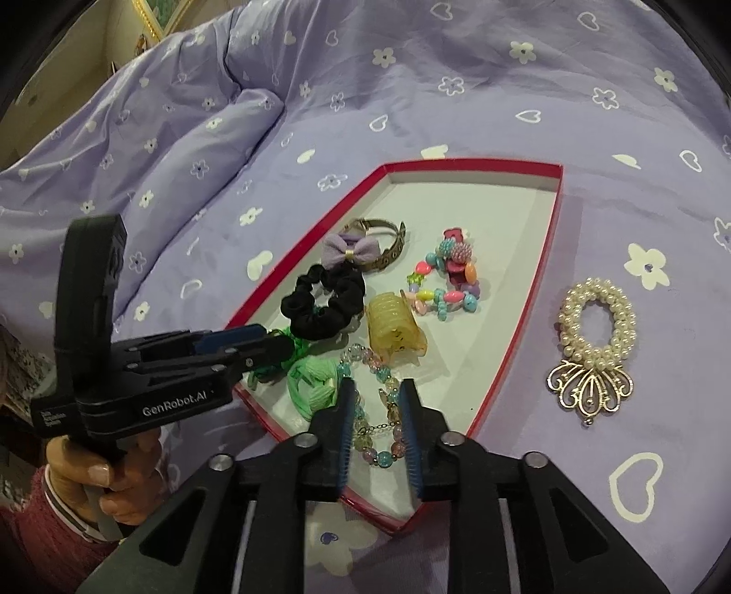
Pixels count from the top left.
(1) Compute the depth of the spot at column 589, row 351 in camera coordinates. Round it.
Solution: 5 inches
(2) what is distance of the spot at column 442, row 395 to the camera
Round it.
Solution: 6 inches
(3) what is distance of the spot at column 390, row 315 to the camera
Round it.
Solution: 6 inches
